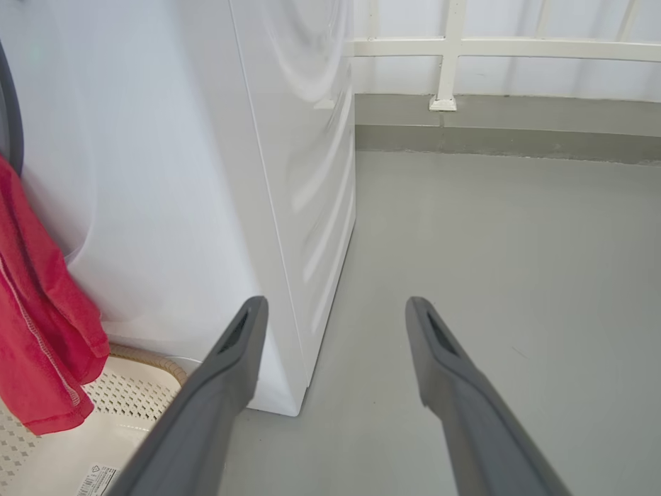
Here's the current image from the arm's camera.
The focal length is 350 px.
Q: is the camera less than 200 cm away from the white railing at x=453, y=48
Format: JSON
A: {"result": true}
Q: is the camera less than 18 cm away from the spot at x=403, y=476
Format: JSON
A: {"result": false}
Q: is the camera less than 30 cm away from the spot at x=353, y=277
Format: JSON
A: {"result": false}
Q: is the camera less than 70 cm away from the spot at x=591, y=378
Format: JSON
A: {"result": true}
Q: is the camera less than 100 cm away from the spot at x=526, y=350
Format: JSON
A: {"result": true}
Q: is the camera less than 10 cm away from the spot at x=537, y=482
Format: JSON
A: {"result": true}
